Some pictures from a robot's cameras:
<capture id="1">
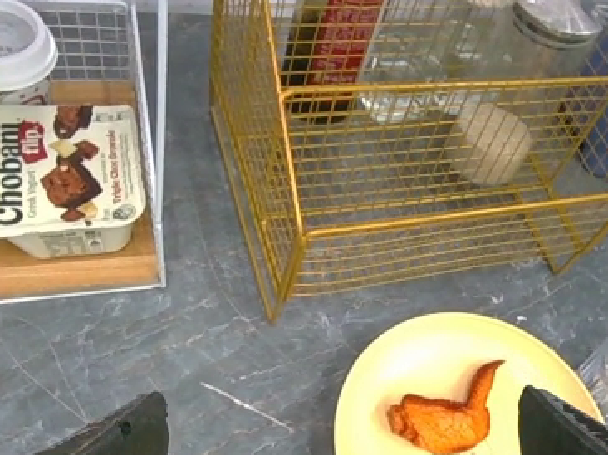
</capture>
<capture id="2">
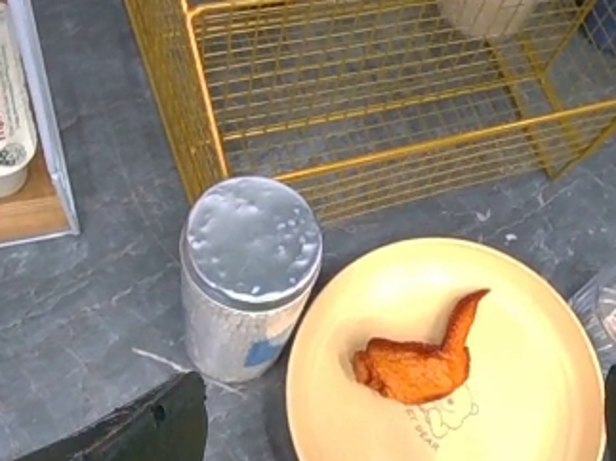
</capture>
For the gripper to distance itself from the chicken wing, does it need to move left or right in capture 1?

left

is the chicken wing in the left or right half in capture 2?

right

